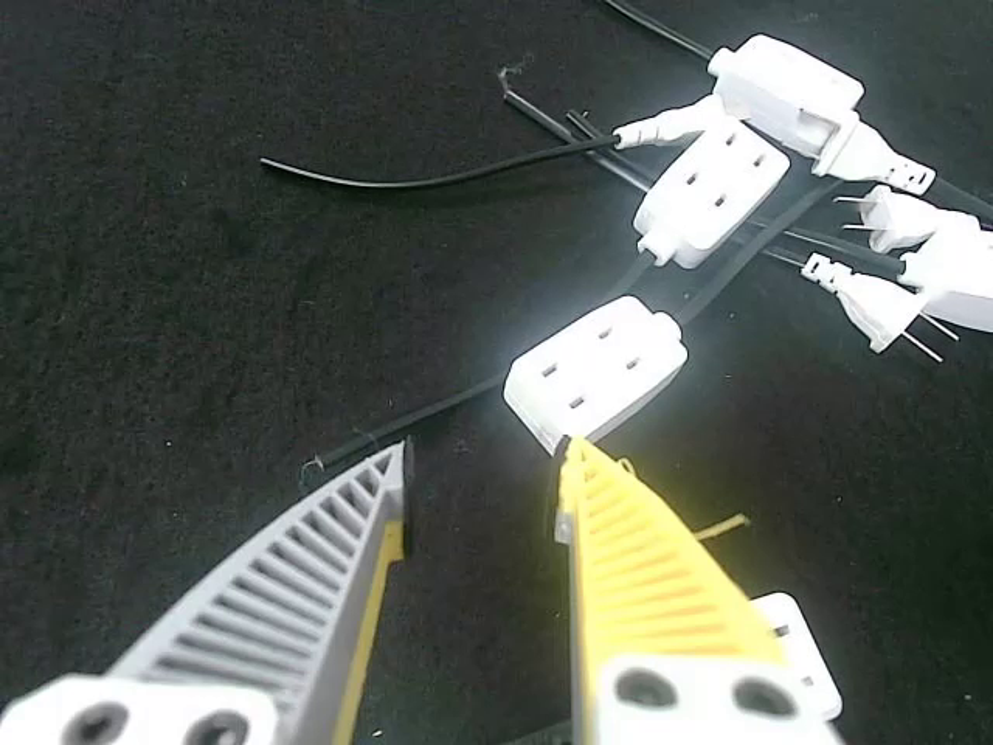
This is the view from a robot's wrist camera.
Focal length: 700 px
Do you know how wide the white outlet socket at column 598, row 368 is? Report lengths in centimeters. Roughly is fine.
To grasp the white outlet socket at column 598, row 368, the gripper must open about 3 cm.
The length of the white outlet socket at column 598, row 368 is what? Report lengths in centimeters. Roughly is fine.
The span of the white outlet socket at column 598, row 368 along its longest direction is 6 cm.
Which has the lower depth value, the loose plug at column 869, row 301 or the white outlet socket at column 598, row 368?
In this photo, of the loose plug at column 869, row 301 and the white outlet socket at column 598, row 368, the one closer to the camera is the white outlet socket.
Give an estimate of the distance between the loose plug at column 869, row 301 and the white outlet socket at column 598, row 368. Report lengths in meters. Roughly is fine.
The loose plug at column 869, row 301 and the white outlet socket at column 598, row 368 are 0.10 m apart.
